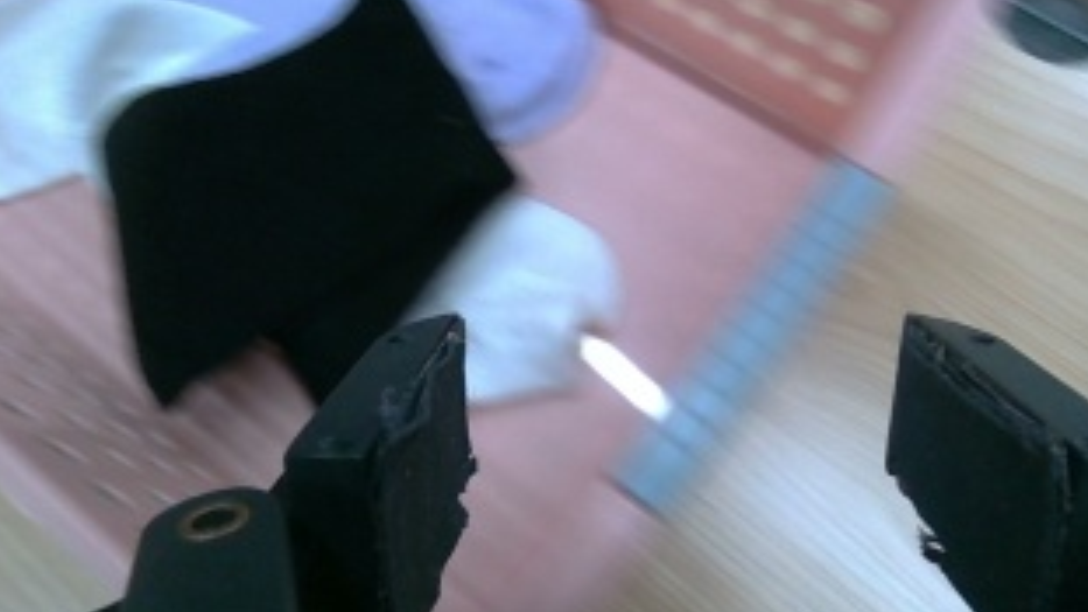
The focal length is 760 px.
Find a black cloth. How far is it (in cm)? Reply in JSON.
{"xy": [309, 173], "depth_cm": 21.7}
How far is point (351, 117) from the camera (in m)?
0.227
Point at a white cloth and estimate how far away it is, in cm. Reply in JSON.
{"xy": [12, 75], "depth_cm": 25.8}
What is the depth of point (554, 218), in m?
0.236
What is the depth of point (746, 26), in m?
0.225
